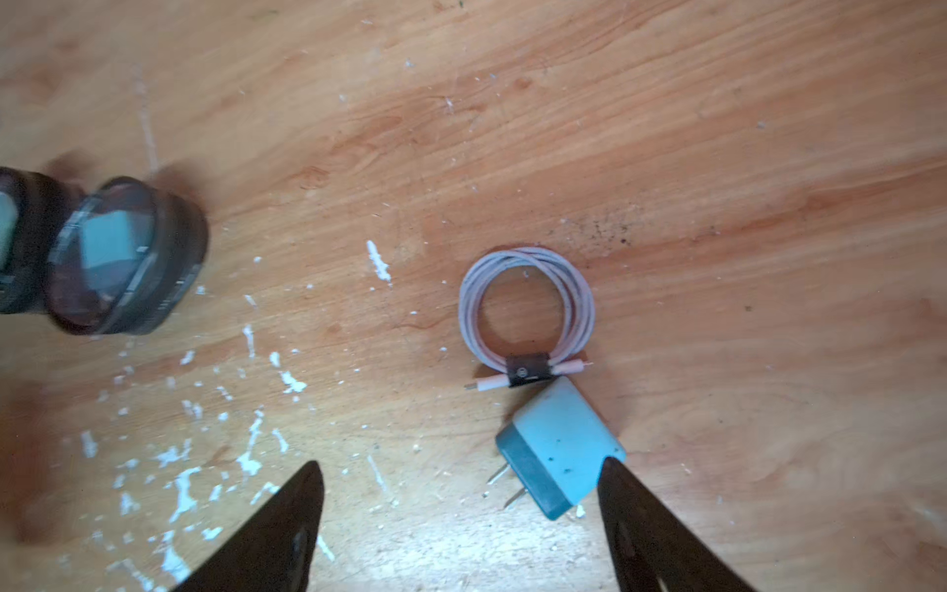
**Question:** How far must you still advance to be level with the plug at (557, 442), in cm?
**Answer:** Roughly 4.1 cm.

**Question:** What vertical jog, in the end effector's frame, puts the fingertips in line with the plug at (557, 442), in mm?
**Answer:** Move 35 mm down.

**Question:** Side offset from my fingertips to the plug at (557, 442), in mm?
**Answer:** Something like 41 mm to the right.

